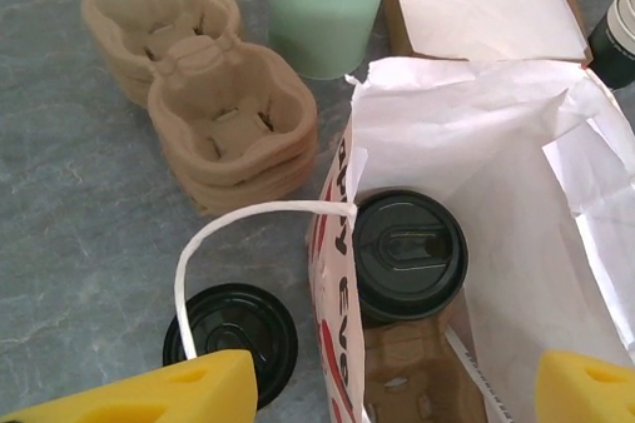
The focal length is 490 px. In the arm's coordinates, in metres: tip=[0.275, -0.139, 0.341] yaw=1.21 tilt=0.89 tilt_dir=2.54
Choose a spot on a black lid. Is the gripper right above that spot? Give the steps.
Black lid: at (410, 247)
Going straight down, the gripper lands at: (283, 393)
Error right in the picture ≈ 0.067 m
Error up in the picture ≈ 0.087 m
Picture right, in the arm's axes = (cos(yaw), sin(yaw)) = (cos(1.21), sin(1.21)) = (0.353, 0.936)
Picture up, in the arm's axes = (-sin(yaw), cos(yaw)) = (-0.936, 0.353)
Move = error right × picture right + error up × picture up = 0.067 × (0.353, 0.936) + 0.087 × (-0.936, 0.353) = (-0.058, 0.093) m
Goal = tip + move = (0.275, -0.139) + (-0.058, 0.093) = (0.217, -0.046) m
Length of the move = √((-0.058)² + 0.093²) = 0.110 m
Lined up (within 0.02 m)? 0.110 ≥ 0.02, so no
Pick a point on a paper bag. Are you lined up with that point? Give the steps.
Paper bag: at (524, 147)
Going straight down, the gripper lands at: (283, 393)
Error right in the picture ≈ 0.115 m
Error up in the picture ≈ 0.130 m
Picture right, in the arm's axes = (cos(yaw), sin(yaw)) = (cos(1.21), sin(1.21)) = (0.353, 0.936)
Picture up, in the arm's axes = (-sin(yaw), cos(yaw)) = (-0.936, 0.353)
Move = error right × picture right + error up × picture up = 0.115 × (0.353, 0.936) + 0.130 × (-0.936, 0.353) = (-0.081, 0.154) m
Goal = tip + move = (0.275, -0.139) + (-0.081, 0.154) = (0.194, 0.015) m
Length of the move = √((-0.081)² + 0.154²) = 0.174 m
Lined up (within 0.02 m)? 0.174 ≥ 0.02, so no
